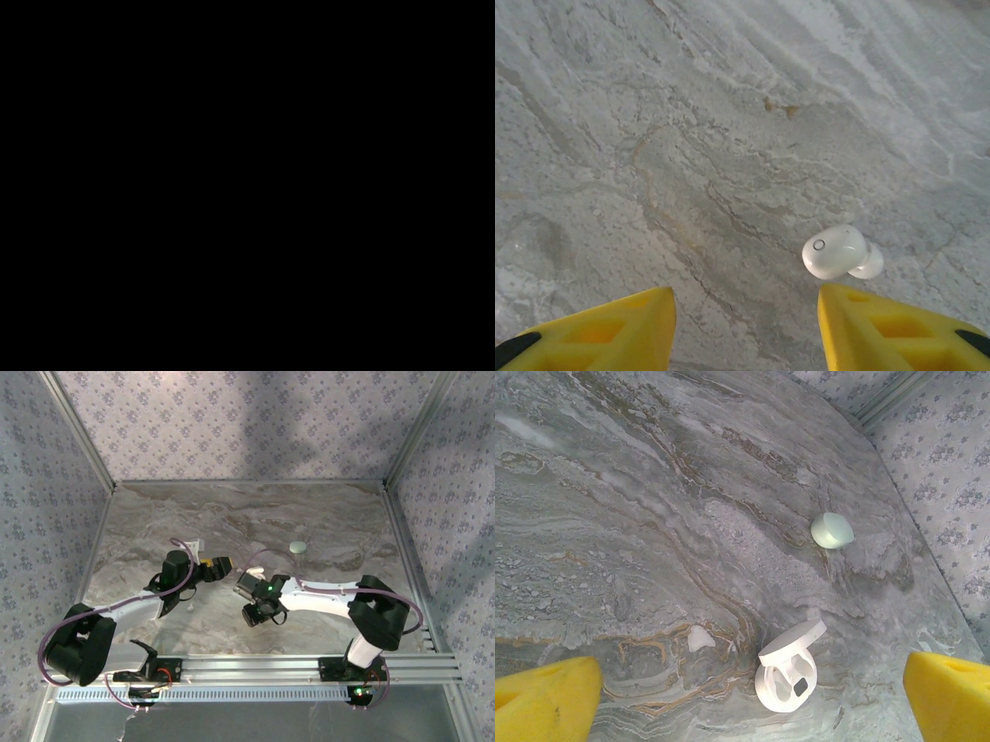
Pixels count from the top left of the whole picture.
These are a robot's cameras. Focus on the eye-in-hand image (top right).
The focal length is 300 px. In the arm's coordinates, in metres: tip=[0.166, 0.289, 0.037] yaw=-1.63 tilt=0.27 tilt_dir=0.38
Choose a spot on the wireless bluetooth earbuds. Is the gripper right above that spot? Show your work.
Wireless bluetooth earbuds: at (839, 252)
Spot straight below the gripper: (753, 266)
Offset right in the picture ≈ 0.030 m
Offset up in the picture ≈ 0.010 m
Picture right, in the arm's axes = (cos(yaw), sin(yaw)) = (cos(-1.63), sin(-1.63)) = (-0.059, -0.998)
Picture up, in the arm's axes = (-sin(yaw), cos(yaw)) = (0.998, -0.059)
Move = offset right × picture right + offset up × picture up = 0.030 × (-0.059, -0.998) + 0.010 × (0.998, -0.059) = (0.008, -0.031) m
New position = tip + move = (0.166, 0.289) + (0.008, -0.031) = (0.174, 0.258) m
Distance to move = √(0.008² + (-0.031)²) = 0.032 m
Lined up (within 0.02 m)? 0.032 ≥ 0.02, so no
